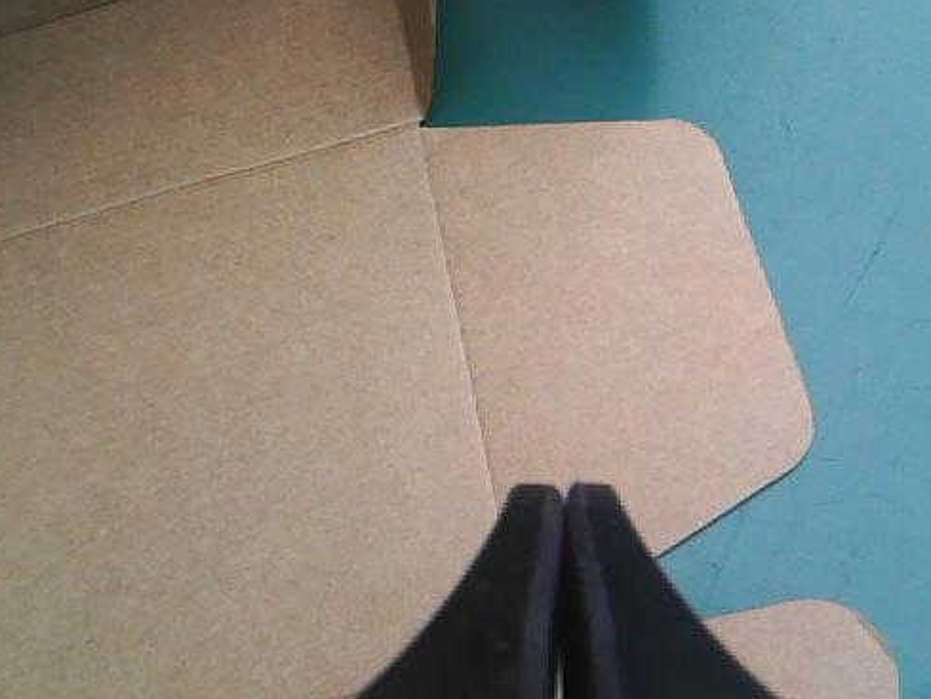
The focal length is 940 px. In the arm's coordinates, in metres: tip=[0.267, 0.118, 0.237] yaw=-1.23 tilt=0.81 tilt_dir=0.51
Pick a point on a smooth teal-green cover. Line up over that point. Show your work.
Smooth teal-green cover: at (924, 73)
Going straight down, the gripper lands at: (647, 652)
Error right in the image ≈ 0.097 m
Error up in the image ≈ 0.182 m
Image right, in the arm's axes = (cos(yaw), sin(yaw)) = (cos(-1.23), sin(-1.23)) = (0.334, -0.942)
Image up, in the arm's axes = (-sin(yaw), cos(yaw)) = (0.942, 0.334)
Move = error right × image right + error up × image up = 0.097 × (0.334, -0.942) + 0.182 × (0.942, 0.334) = (0.204, -0.031) m
New position = tip + move = (0.267, 0.118) + (0.204, -0.031) = (0.471, 0.087) m
Distance to move = √(0.204² + (-0.031)²) = 0.206 m
Lined up already (within 0.02 m)? 0.206 ≥ 0.02, so no
